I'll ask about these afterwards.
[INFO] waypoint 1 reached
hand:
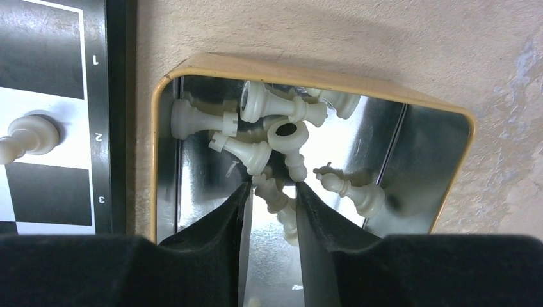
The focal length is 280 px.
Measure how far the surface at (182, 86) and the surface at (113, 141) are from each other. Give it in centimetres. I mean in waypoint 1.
3.8 cm.
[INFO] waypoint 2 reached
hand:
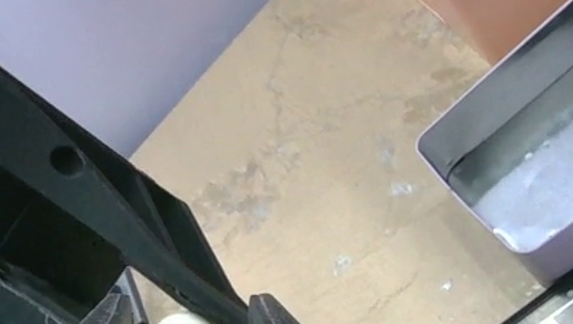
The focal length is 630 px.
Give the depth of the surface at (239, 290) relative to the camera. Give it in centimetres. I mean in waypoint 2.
52.1 cm.
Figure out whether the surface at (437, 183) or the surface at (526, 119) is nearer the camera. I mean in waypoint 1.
The surface at (437, 183).
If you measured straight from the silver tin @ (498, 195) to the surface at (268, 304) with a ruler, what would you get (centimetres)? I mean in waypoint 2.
32.2 cm.
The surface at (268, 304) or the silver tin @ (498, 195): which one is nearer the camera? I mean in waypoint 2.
The surface at (268, 304).
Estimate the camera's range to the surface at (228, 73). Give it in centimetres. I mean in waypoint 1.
8.0 cm.
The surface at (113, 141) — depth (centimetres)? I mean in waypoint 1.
11.8 cm.
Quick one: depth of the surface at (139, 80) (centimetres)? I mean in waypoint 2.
72.8 cm.
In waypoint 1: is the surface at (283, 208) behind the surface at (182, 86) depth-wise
Yes.
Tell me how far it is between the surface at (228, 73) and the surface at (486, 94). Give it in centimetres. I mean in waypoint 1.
15.1 cm.
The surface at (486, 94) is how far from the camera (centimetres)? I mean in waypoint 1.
15.4 cm.
